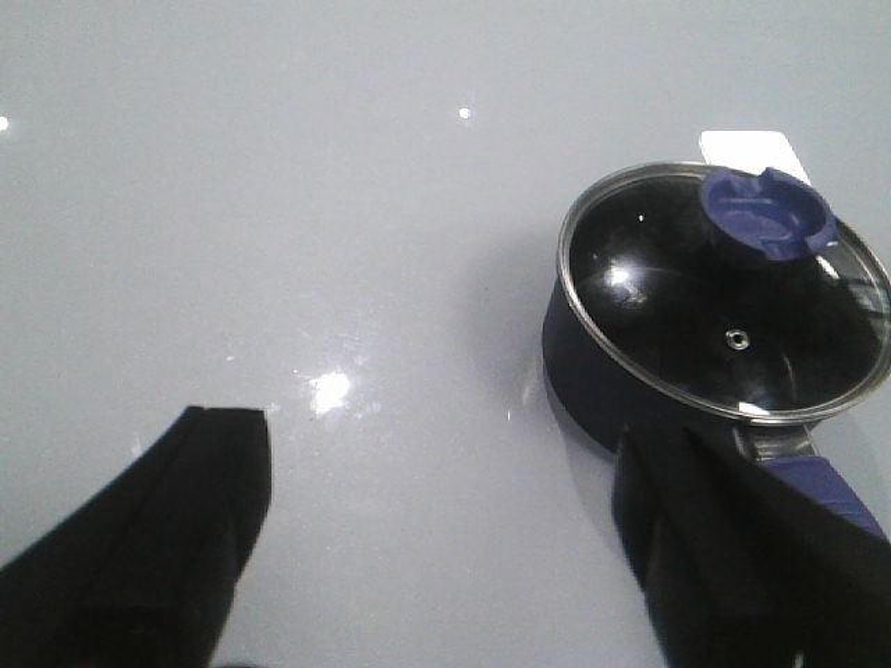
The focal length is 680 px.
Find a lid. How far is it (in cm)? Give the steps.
Pixel: (721, 284)
Endpoints: (716, 412), (735, 173)
Span in the image = √((735 − 716)² + (412 − 173)²) = 240 px
True span ≈ 11.6 cm
Distance = focal length × true span ÷ span in the image = 680 × 11.6 ÷ 240 = 32.9 cm
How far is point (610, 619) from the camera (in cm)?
33.5
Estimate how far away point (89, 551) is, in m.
0.079
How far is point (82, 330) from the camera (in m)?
0.413
